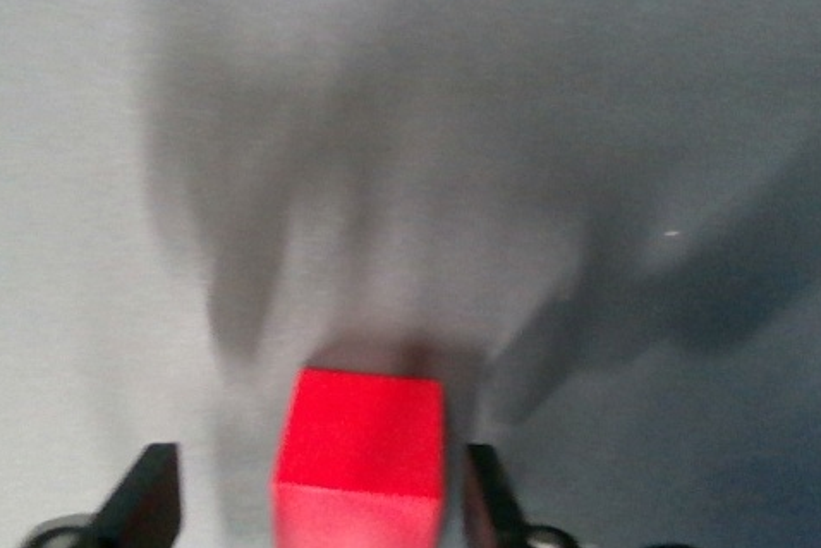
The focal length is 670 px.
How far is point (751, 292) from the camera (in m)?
0.14
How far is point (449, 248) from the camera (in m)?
0.15
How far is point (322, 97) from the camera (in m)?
0.13
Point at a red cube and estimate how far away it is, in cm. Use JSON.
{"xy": [358, 478], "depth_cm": 13.7}
